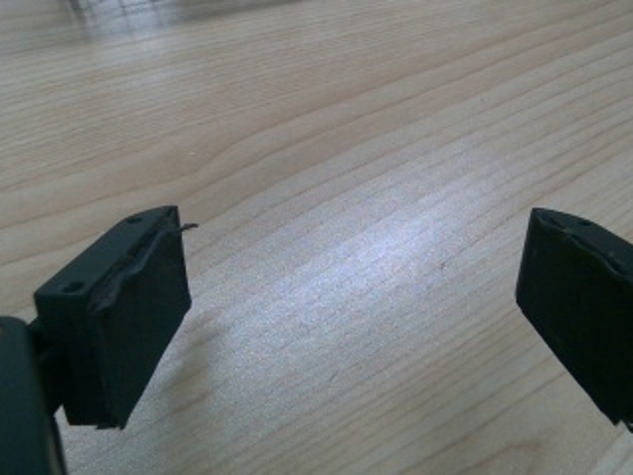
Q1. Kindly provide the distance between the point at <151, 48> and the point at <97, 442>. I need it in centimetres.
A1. 14.4

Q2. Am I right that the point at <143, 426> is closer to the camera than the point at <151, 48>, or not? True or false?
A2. True

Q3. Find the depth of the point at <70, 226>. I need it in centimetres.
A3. 13.2

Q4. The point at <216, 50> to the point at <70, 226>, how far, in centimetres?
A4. 9.3

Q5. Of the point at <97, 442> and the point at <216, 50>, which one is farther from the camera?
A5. point at <216, 50>

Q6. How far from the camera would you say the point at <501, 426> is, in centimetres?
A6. 11.6

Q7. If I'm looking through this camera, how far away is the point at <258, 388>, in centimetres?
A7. 11.5

